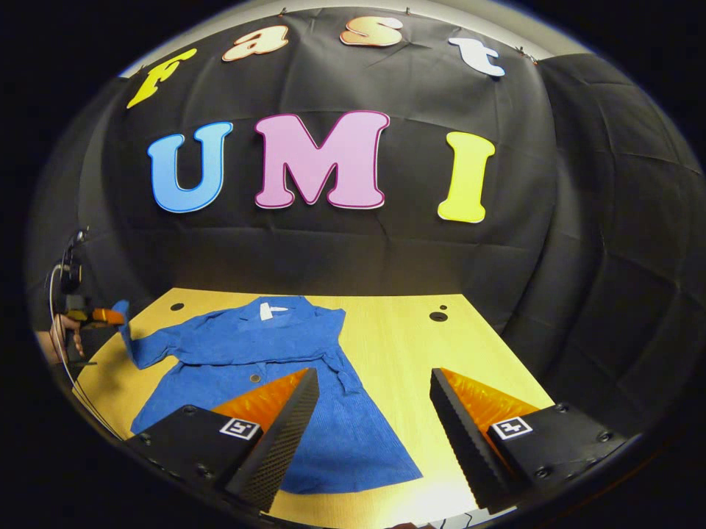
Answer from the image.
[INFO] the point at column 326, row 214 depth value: 642 mm
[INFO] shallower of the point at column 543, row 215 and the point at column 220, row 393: the point at column 220, row 393
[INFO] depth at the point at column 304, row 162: 571 mm
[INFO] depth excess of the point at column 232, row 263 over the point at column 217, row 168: 136 mm
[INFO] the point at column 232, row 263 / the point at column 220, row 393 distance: 489 mm
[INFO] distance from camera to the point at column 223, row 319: 582 mm
